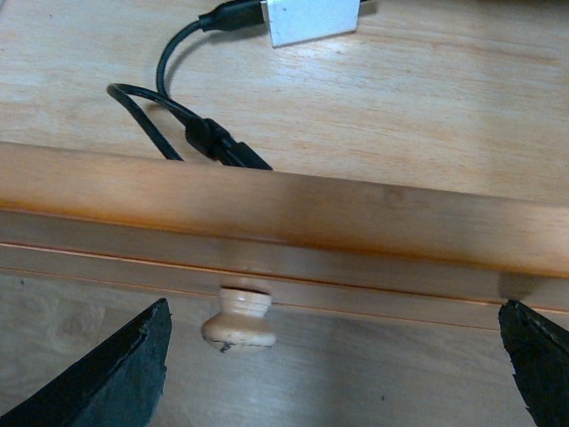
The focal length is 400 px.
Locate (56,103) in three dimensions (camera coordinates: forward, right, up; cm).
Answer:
(20.7, -11.6, 5.6)

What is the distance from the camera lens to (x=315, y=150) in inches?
7.62

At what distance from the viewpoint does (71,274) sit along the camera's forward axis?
0.135m

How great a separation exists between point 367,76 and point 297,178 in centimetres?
14.7

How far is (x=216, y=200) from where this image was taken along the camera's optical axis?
0.079 metres

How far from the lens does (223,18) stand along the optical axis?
198 millimetres

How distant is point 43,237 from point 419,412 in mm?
451

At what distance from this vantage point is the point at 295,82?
0.676 feet

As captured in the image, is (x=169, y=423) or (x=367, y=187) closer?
(x=367, y=187)

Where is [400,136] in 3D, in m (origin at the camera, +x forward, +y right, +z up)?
(0.195, 0.057, 0.038)

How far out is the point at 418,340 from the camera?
45.8 centimetres

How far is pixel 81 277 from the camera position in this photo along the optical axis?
0.450 ft

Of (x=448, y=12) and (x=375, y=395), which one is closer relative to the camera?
(x=448, y=12)

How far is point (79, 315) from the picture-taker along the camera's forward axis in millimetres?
481

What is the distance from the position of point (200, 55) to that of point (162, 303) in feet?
0.523

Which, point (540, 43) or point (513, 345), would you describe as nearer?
point (513, 345)

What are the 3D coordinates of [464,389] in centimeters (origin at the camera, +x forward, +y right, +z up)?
(44.1, 20.2, -19.7)

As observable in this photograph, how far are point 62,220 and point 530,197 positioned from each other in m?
0.187

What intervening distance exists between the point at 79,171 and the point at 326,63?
0.521 feet

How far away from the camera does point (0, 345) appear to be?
47.3cm

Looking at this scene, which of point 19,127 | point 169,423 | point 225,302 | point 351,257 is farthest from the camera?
point 169,423

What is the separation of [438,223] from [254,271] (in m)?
0.046

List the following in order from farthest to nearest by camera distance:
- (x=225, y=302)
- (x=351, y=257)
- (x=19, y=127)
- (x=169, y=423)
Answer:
1. (x=169, y=423)
2. (x=19, y=127)
3. (x=225, y=302)
4. (x=351, y=257)
